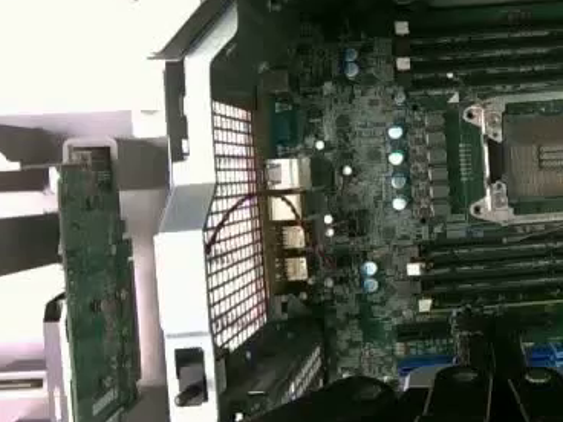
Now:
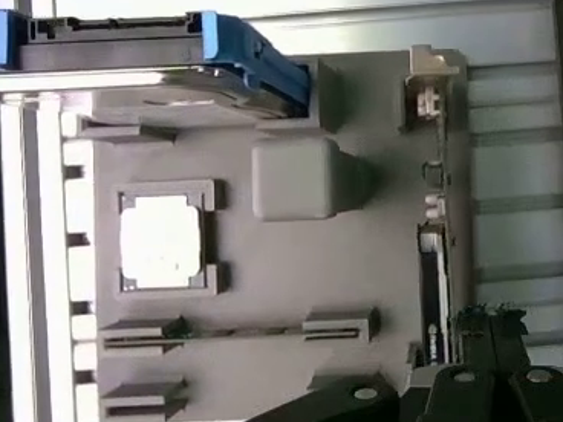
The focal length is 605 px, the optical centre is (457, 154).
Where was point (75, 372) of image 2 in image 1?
out of view
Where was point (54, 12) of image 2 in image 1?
out of view
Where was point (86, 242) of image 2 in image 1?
out of view
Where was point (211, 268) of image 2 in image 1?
out of view
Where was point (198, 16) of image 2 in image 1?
out of view
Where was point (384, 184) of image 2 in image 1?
hidden
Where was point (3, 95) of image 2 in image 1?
out of view
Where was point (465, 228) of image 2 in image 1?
hidden
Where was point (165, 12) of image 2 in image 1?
out of view
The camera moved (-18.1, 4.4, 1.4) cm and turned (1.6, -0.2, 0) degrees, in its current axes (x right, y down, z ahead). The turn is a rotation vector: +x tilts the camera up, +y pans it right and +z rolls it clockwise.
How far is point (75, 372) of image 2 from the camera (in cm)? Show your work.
Match in image 1: out of view, so can't triangulate
Depth by eye ≈ 34.8 cm
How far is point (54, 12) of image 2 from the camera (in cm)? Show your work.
Match in image 1: out of view, so can't triangulate
Depth by eye ≈ 35.9 cm
